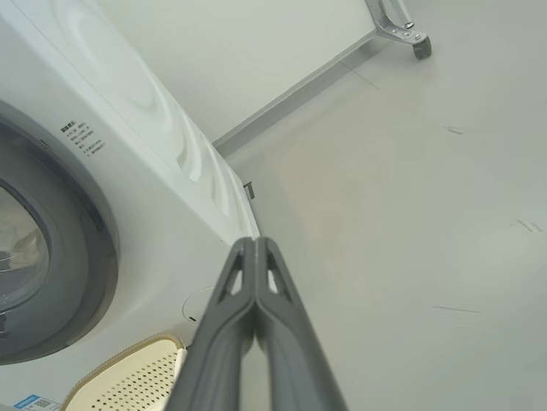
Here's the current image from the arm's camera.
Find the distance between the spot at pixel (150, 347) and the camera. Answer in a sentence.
The spot at pixel (150, 347) sits 540 mm from the camera.
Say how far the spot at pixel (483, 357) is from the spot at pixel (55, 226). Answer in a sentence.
Measured point to point, the spot at pixel (483, 357) and the spot at pixel (55, 226) are 557 mm apart.
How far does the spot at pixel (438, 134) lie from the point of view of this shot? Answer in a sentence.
The camera sees the spot at pixel (438, 134) at a depth of 735 mm.
